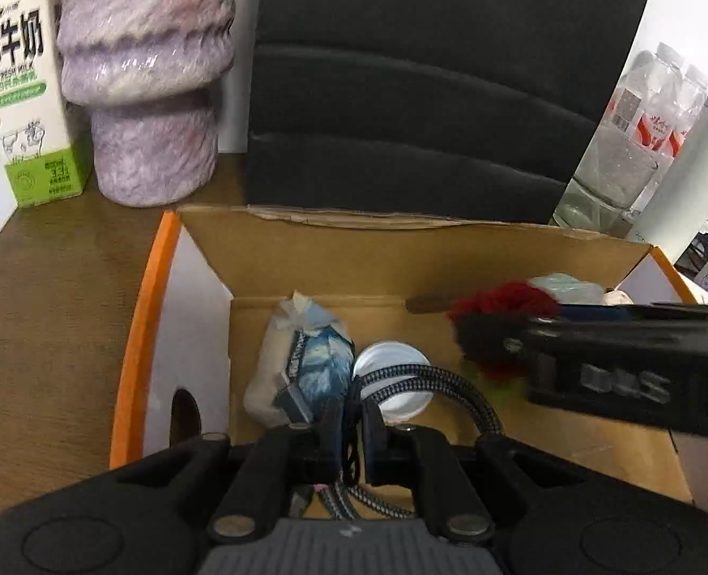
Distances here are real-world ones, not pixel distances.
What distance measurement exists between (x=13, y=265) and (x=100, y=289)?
0.10 metres

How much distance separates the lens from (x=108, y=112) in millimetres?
221

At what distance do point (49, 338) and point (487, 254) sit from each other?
27.6 cm

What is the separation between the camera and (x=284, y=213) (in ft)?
0.63

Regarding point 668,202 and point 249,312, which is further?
point 668,202

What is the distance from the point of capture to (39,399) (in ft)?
0.54

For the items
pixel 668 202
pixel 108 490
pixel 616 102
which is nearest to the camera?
pixel 108 490

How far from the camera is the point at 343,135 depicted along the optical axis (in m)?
0.26

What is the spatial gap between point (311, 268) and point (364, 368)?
0.207ft

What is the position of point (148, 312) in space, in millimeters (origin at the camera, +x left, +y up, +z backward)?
(75, -8, -132)

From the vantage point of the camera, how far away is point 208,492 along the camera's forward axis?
0.235ft

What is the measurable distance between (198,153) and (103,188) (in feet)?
0.28

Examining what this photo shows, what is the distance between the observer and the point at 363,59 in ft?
0.74

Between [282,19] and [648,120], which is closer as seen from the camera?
[282,19]

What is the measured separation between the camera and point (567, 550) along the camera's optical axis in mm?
45

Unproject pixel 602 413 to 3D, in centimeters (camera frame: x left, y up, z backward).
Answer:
(-6.3, -3.1, -8.3)

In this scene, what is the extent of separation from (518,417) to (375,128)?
0.682 feet

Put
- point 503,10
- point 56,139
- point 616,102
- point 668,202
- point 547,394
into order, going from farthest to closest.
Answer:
point 616,102 → point 668,202 → point 56,139 → point 503,10 → point 547,394

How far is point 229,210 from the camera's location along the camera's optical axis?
186 millimetres

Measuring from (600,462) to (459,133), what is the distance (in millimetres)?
240

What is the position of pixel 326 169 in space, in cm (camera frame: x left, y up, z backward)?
(2.0, 8.6, -28.0)

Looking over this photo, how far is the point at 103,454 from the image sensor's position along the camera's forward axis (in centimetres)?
15.6

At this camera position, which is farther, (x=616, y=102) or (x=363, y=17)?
(x=616, y=102)
